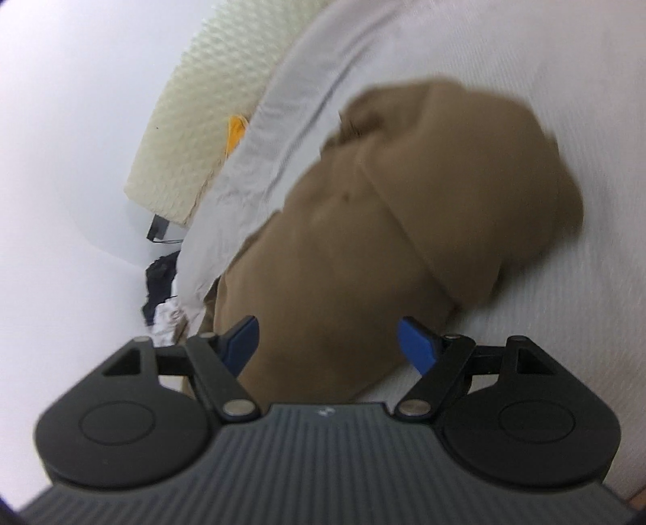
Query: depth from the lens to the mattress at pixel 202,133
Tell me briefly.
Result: 1043 millimetres, roughly.
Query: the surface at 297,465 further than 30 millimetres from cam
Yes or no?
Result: yes
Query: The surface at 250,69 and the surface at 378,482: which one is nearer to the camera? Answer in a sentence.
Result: The surface at 378,482 is closer to the camera.
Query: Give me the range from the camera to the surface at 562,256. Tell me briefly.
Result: Maybe 165 millimetres.
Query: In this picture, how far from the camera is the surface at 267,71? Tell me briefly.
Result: Roughly 942 millimetres from the viewpoint.
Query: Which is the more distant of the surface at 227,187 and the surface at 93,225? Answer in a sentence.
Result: I'd go with the surface at 93,225.
